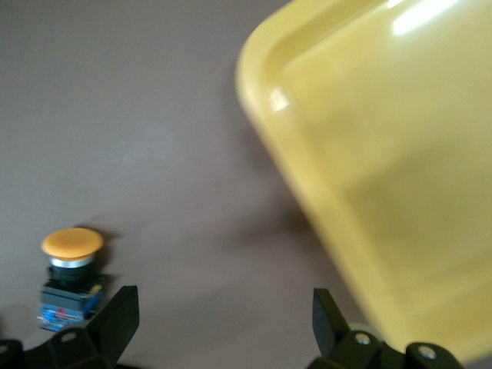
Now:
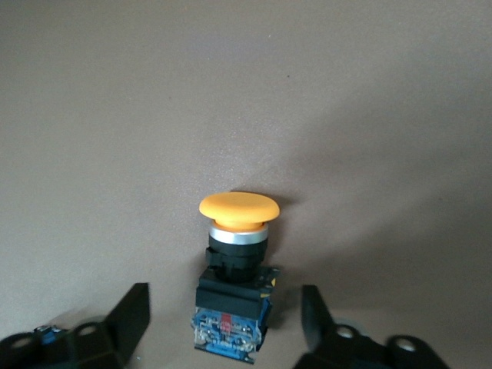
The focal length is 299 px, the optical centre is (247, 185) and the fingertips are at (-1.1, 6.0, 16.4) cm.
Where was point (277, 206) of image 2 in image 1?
[102, 241]
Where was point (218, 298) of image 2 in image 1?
[55, 298]
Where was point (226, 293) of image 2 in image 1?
[60, 295]
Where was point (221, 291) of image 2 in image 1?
[57, 294]
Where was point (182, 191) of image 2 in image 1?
[40, 223]
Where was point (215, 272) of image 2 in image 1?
[54, 282]
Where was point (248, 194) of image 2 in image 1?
[83, 233]
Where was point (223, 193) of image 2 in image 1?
[67, 229]
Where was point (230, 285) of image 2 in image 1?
[63, 290]
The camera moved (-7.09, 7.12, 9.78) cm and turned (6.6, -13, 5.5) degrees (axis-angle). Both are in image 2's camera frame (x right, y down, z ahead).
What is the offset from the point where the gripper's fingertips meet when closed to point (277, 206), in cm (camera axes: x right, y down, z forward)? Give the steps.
In image 1: (102, 241)
Lens distortion: small
With the camera's turn undone = (102, 241) rotated by (-6.6, 13, -5.5) degrees = (183, 282)
Parallax in x = 183 - 277 = -94 px
Pixels from centre = 183 - 247 = -64 px
Depth = (focal length · move right - pixels from centre · move ahead) / parallax = (299 · (-7.09) - (-64) · 9.78) / (-94) = (-2119.91 - (-625.92)) / (-94) = -1493.99 / (-94) = 15.9 cm
Right of the camera = (x - centre x) · depth / focal length = (277 - 247) · 15.9 / 299 = 1.6 cm
Down from the camera = (y - centre y) · depth / focal length = (206 - 185) · 15.9 / 299 = 1.1 cm
Offset = (right, down, depth) - fingertips = (1.6, 1.1, 15.9) - (-1.1, 6.0, 16.4) = (2.7, -4.9, -0.5) cm
Would the fingertips close on that exact spot? no
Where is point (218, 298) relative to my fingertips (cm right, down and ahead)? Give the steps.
In image 1: (55, 298)
Lens distortion: small
With the camera's turn undone = (55, 298) rotated by (-6.6, 13, -5.5) degrees = (145, 339)
Parallax in x = 145 - 218 = -73 px
Pixels from centre = 145 - 247 = -102 px
Depth = (focal length · move right - pixels from centre · move ahead) / parallax = (299 · (-7.09) - (-102) · 9.78) / (-73) = (-2119.91 - (-997.56)) / (-73) = -1122.35 / (-73) = 15.4 cm
Right of the camera = (x - centre x) · depth / focal length = (218 - 247) · 15.4 / 299 = -1.5 cm
Down from the camera = (y - centre y) · depth / focal length = (298 - 185) · 15.4 / 299 = 5.8 cm
Offset = (right, down, depth) - fingertips = (-1.5, 5.8, 15.4) - (-1.1, 6.0, 16.4) = (-0.4, -0.2, -1.0) cm
Would the fingertips close on that exact spot? yes
